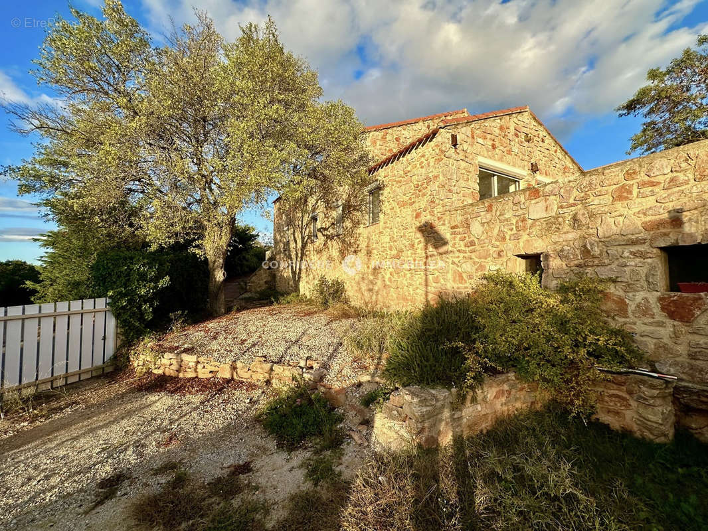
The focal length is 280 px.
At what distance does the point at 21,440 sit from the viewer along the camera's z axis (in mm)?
3445

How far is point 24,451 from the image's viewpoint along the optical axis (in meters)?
3.22

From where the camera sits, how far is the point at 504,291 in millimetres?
4047

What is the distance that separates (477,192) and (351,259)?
4596 millimetres

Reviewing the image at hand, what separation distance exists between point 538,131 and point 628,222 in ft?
19.5

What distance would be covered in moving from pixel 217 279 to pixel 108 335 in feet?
9.97

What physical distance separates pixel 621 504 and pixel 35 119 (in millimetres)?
13617

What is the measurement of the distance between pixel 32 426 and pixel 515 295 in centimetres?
688

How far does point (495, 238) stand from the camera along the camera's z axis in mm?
5148

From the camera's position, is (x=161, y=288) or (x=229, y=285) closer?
(x=161, y=288)

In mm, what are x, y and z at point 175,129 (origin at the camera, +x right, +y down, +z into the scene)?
(-4708, -3590, 7273)

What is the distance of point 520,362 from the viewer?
3529 millimetres

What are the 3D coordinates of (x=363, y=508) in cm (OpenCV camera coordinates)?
(8, 192, 218)

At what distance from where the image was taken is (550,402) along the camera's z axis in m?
3.65

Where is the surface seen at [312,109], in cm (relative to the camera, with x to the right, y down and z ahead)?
(-115, -433, 769)

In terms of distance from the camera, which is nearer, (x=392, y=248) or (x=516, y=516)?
(x=516, y=516)

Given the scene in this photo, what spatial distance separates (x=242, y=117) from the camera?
7270 millimetres

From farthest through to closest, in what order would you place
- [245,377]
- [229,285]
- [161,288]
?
[229,285] → [161,288] → [245,377]

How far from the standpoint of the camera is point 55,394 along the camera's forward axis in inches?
180

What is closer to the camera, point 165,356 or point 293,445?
point 293,445

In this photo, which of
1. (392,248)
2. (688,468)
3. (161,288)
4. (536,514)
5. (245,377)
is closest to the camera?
(536,514)

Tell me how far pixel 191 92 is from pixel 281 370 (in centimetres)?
736

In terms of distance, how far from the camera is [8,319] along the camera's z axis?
168 inches
